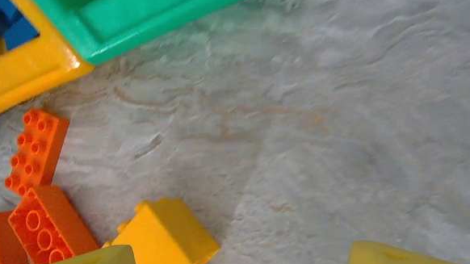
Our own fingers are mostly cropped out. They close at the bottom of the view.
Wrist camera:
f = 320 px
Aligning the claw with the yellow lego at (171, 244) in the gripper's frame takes 3.3 centimeters to the left and 3.8 centimeters down.
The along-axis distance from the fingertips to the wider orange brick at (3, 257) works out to 9.2 centimeters.
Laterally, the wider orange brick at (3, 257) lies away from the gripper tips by 16.4 centimeters to the left.
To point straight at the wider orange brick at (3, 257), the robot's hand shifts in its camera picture down.
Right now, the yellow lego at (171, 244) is 6.8 centimeters from the gripper tips.
